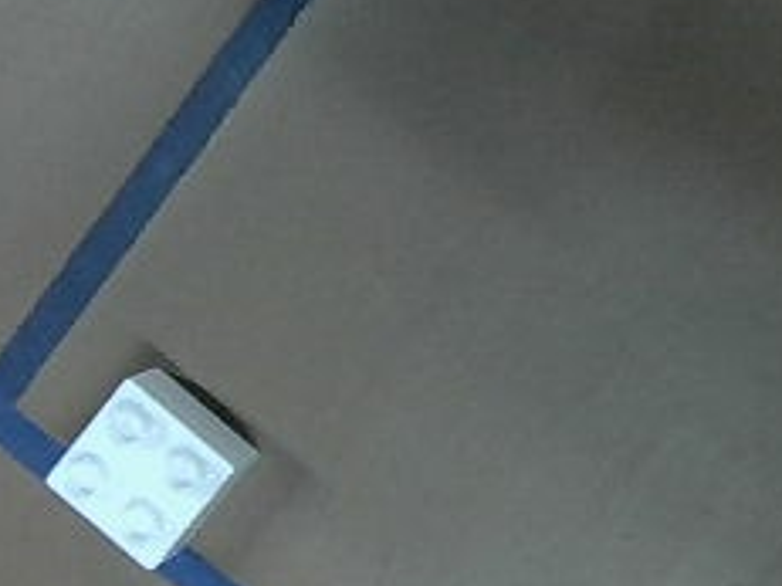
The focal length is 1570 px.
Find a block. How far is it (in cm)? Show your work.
Location: (157, 458)
Opposite edges: (98, 526), (205, 403)
Size in the image = sqrt((205 - 98)^2 + (526 - 403)^2) = 163 px
True size: about 3.6 cm
Depth = focal length * true size / size in the image = 1570 * 3.6 / 163 = 34.7 cm
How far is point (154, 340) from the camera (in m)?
0.37
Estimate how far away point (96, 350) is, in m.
0.37
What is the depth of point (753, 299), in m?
0.36
